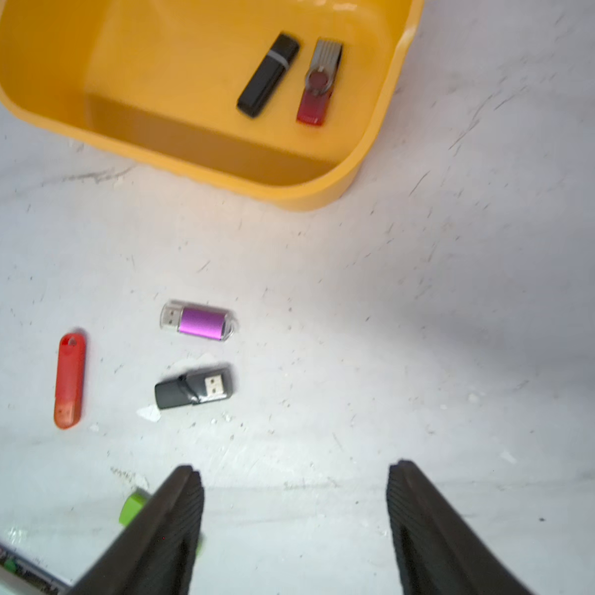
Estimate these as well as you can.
- How far must you still advance to be level with the red flash drive at (71, 368)?
- Close to 134 millimeters.
- Give the lateral move that would center the gripper on the red flash drive at (71, 368).
- Roughly 166 millimeters left for the red flash drive at (71, 368).
